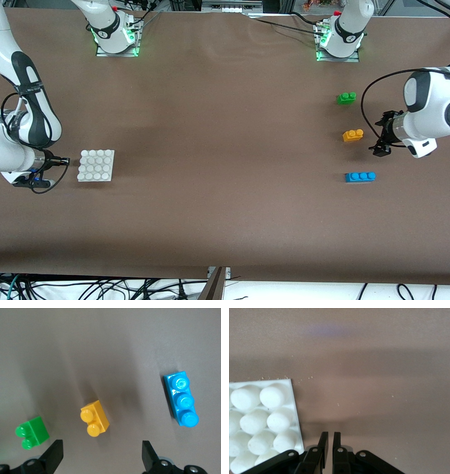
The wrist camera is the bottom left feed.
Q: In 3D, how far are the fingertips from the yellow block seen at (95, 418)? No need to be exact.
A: around 11 cm
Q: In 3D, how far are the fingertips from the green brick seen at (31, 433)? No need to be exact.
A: around 24 cm
